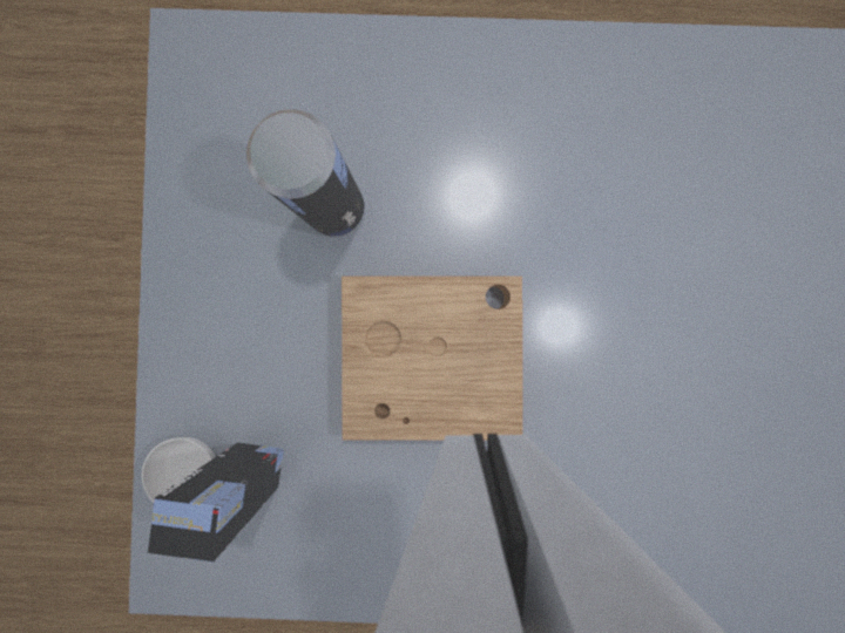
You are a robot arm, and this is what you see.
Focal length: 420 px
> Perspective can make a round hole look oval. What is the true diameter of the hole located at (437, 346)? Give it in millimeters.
16 mm.
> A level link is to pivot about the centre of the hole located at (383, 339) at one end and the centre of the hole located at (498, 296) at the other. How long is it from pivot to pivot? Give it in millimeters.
102 mm.
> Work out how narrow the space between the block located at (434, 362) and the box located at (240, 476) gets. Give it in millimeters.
60 mm.
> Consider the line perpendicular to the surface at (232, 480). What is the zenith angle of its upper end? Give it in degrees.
90°.
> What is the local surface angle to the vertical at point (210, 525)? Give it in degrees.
89°.
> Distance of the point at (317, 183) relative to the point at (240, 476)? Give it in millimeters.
219 mm.
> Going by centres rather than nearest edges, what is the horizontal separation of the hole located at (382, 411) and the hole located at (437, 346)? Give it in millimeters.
71 mm.
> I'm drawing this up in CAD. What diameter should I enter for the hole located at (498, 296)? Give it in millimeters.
21 mm.
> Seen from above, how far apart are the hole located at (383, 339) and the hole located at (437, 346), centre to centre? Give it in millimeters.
46 mm.
